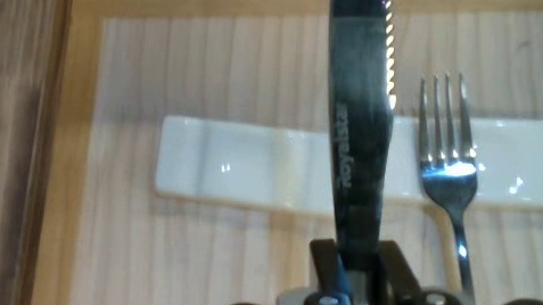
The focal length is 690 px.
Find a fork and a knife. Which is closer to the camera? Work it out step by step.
Fork: pixel (447, 155), depth ≈ 35.2 cm
Knife: pixel (362, 81), depth ≈ 15.8 cm
Compare the depths: 15.8 < 35.2
Answer: knife
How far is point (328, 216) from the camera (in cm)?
36.8
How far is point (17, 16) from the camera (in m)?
0.32
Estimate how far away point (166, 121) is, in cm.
39.0
